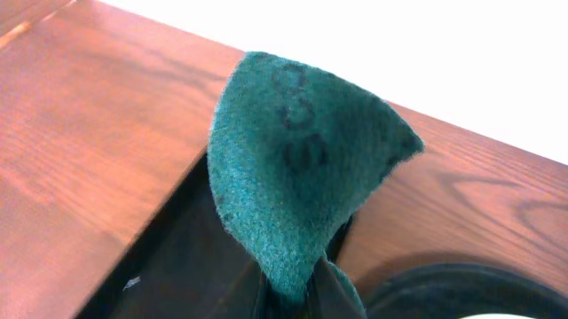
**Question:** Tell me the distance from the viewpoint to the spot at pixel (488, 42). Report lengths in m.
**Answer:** Approximately 0.313 m

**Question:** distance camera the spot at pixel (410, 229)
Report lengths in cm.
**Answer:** Approximately 33.4 cm

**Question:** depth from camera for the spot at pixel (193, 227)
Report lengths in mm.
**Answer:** Approximately 325 mm

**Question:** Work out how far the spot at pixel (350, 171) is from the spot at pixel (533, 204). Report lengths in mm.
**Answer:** Approximately 407 mm

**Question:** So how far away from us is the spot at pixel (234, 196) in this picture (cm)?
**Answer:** Approximately 6.9 cm

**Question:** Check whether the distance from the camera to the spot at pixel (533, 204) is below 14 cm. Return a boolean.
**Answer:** False

